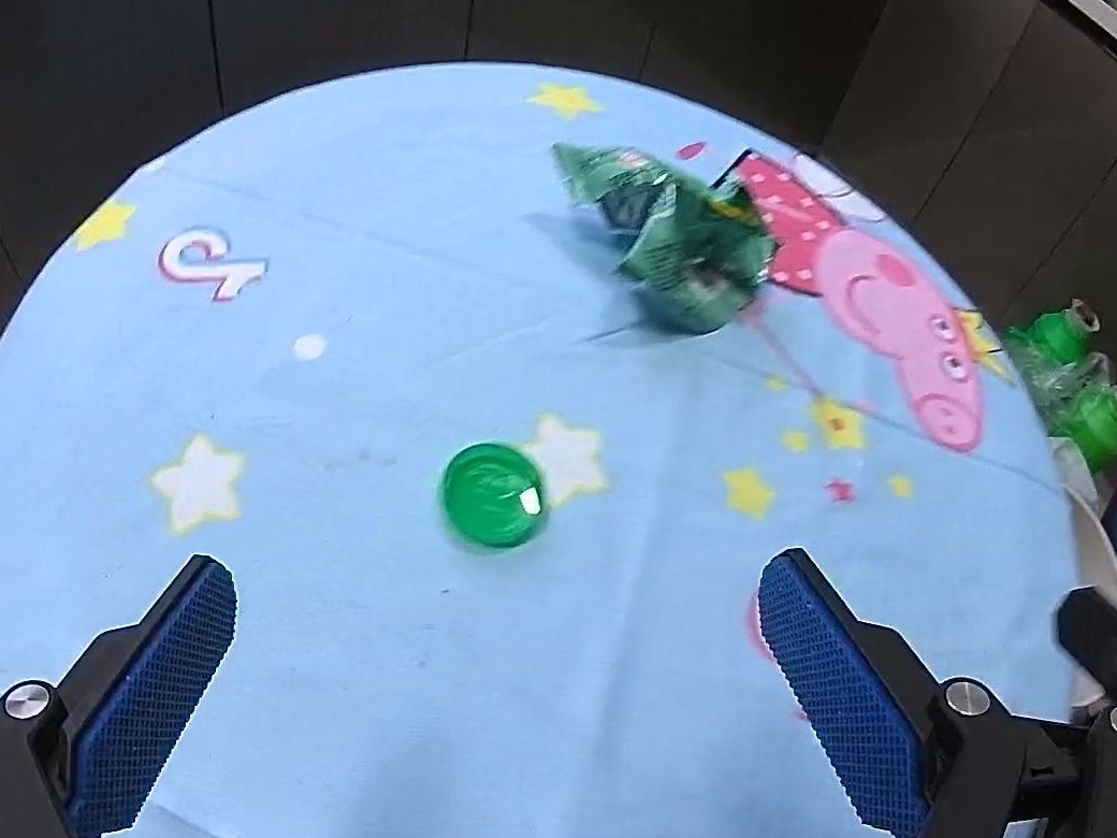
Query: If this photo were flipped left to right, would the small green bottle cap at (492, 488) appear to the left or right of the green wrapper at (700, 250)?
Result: right
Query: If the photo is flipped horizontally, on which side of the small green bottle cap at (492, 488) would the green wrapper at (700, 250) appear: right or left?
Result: left
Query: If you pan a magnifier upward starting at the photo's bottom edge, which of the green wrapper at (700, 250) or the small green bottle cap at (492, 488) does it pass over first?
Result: the small green bottle cap
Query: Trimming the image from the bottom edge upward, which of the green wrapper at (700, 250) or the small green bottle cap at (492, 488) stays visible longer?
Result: the green wrapper
